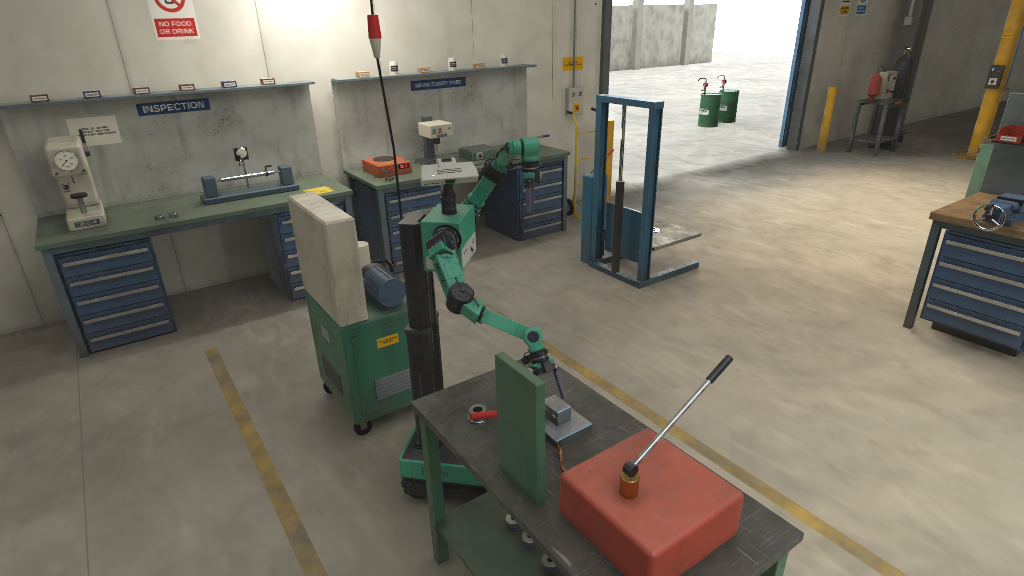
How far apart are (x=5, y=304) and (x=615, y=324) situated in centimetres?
454.2

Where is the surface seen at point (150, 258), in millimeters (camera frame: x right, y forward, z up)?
(-2541, 4179, 207)

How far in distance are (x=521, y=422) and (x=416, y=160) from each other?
439.9 cm

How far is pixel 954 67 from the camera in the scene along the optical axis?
1212.7 cm

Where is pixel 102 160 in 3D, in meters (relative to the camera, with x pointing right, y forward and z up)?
(-3.043, 4.418, 0.947)

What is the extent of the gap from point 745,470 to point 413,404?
5.873 feet

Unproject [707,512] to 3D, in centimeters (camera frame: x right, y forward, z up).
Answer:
(49.2, 149.5, -56.5)

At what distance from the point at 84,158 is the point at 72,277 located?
2.599 ft

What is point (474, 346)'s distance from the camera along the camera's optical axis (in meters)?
4.162

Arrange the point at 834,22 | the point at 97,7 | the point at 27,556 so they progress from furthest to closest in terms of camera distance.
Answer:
the point at 834,22
the point at 97,7
the point at 27,556

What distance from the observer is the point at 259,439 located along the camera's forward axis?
10.775ft

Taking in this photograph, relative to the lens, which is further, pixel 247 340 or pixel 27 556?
pixel 247 340

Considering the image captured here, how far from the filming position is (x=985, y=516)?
267.9 centimetres

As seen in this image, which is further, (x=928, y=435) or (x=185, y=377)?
(x=185, y=377)

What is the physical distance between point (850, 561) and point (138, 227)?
4.538 metres

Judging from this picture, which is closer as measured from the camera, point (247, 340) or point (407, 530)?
point (407, 530)

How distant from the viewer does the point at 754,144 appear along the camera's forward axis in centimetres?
1023.8

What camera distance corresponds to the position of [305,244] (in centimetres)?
311.0

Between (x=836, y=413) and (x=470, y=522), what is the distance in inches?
88.39

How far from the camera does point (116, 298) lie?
4141 mm

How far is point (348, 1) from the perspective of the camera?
5.097 metres

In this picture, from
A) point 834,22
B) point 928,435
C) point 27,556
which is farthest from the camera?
point 834,22

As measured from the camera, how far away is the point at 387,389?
3.235 m
